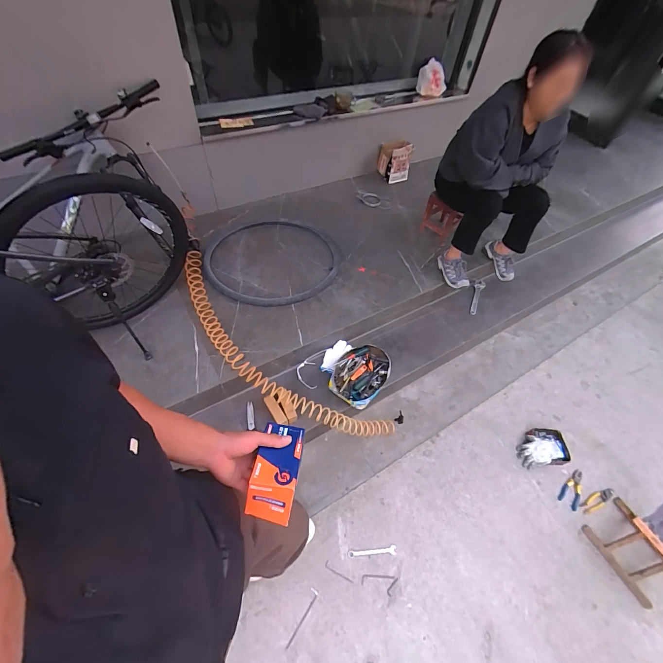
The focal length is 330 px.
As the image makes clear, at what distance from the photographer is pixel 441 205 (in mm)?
1788

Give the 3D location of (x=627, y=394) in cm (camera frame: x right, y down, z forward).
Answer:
(151.5, 32.2, 169.7)

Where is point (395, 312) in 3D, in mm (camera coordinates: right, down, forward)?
(332, -99, 1705)

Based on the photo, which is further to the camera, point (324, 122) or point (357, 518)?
point (324, 122)

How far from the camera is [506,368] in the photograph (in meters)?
1.774

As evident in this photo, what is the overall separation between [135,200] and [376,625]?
189.6 centimetres

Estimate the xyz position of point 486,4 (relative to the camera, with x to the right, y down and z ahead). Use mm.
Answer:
(819, -1730, 1753)

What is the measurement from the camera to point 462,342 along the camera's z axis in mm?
1719

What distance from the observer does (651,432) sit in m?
1.602

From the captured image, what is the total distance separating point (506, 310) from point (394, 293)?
626 mm

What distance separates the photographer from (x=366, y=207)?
84.07 inches

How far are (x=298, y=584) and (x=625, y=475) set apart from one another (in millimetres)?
1487

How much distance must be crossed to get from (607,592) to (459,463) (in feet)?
2.121

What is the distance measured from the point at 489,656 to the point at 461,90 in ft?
8.907

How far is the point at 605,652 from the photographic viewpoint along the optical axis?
3.742 ft

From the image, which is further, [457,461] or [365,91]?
[365,91]

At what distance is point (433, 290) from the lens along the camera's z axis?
1.737 m

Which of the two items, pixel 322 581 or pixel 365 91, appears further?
pixel 365 91

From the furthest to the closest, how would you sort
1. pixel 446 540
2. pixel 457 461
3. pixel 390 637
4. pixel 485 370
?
pixel 485 370 → pixel 457 461 → pixel 446 540 → pixel 390 637

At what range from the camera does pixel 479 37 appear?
1860 millimetres

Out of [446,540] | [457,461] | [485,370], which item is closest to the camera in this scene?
[446,540]

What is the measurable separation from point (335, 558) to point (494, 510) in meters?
0.693

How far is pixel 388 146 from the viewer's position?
2.061 meters
